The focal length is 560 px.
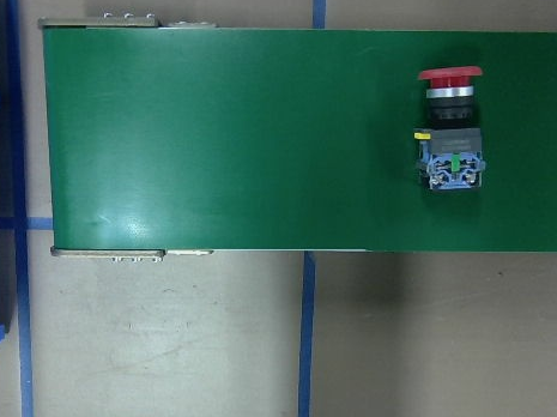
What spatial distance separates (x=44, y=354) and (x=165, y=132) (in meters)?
0.23

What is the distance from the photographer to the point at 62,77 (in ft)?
1.23

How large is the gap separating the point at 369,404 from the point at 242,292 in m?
0.15

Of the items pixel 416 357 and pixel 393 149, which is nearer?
pixel 393 149

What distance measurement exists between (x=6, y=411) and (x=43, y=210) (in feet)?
0.59

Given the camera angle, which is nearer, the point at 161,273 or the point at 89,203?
the point at 89,203

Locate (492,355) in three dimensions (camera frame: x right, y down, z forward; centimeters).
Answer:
(18.4, 12.6, 47.3)

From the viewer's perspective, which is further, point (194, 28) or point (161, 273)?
point (161, 273)

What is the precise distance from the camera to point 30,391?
1.533 feet

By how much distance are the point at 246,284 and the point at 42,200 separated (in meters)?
0.18

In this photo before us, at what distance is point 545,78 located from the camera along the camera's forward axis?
383 mm

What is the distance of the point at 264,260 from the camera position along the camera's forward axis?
0.46 m

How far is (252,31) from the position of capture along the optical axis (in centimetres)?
37.5

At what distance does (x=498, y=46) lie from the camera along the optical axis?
38.0 cm

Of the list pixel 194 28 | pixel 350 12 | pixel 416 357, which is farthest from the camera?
pixel 416 357

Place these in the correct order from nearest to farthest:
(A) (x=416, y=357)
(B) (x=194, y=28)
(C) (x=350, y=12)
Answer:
(B) (x=194, y=28), (C) (x=350, y=12), (A) (x=416, y=357)

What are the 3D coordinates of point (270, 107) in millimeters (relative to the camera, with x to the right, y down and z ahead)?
(-6, -68, 381)

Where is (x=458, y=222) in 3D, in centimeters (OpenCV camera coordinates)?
(12.6, 1.0, 39.0)

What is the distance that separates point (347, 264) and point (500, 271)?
12.8 centimetres

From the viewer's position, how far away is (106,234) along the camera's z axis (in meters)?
0.39

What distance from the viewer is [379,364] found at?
471mm

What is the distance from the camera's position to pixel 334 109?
0.38 m

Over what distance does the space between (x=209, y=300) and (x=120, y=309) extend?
0.07 meters
